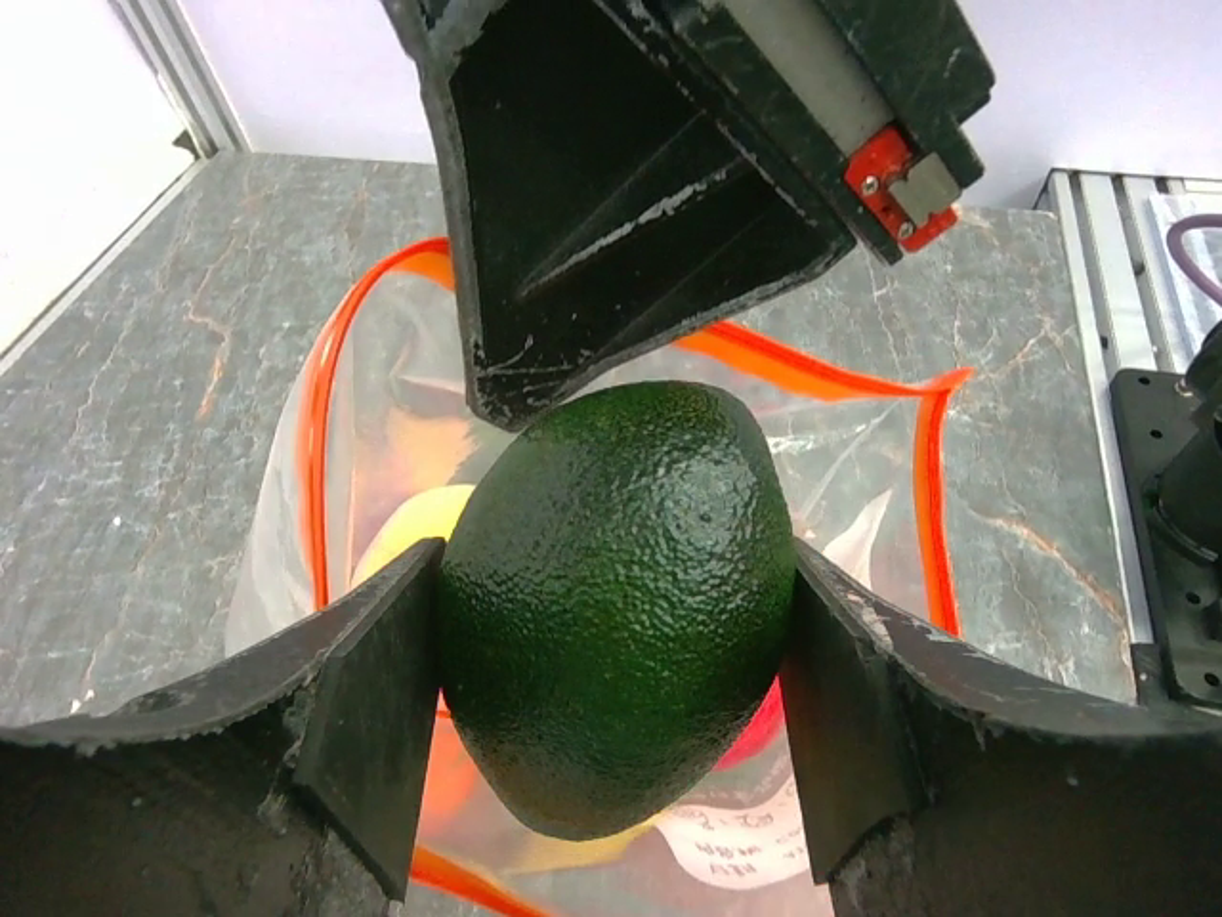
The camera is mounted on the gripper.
1. Tell me how wide the avocado is.
It measures about 6.0 centimeters.
2. What is the distance between the camera and the avocado?
It's about 10.6 centimeters away.
